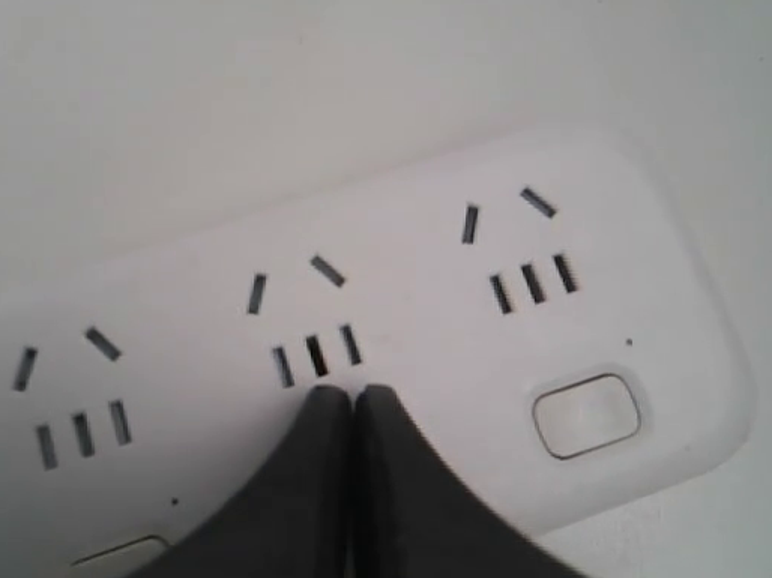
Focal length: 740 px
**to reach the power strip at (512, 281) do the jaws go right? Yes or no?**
Yes

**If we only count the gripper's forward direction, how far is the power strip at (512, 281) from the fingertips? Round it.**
0.03 meters.

